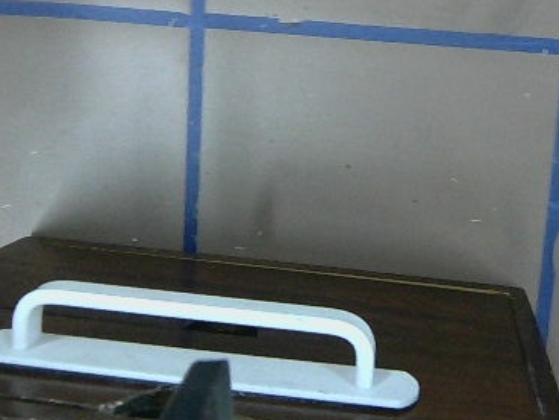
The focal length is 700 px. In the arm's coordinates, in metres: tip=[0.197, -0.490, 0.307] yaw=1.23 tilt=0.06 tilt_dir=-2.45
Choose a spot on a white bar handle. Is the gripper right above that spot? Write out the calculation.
White bar handle: at (123, 299)
Where the gripper would land: (434, 169)
Offset right in the image ≈ -0.141 m
Offset up in the image ≈ -0.033 m
Image right, in the arm's axes = (cos(yaw), sin(yaw)) = (cos(1.23), sin(1.23)) = (0.334, 0.942)
Image up, in the arm's axes = (-sin(yaw), cos(yaw)) = (-0.942, 0.334)
Move = offset right × image right + offset up × image up = -0.141 × (0.334, 0.942) + (-0.033) × (-0.942, 0.334) = (-0.016, -0.144) m
Target = tip + move = (0.197, -0.490) + (-0.016, -0.144) = (0.181, -0.634) m
Distance to move = √((-0.016)² + (-0.144)²) = 0.145 m
Lined up (within 0.02 m)? 0.145 ≥ 0.02, so no
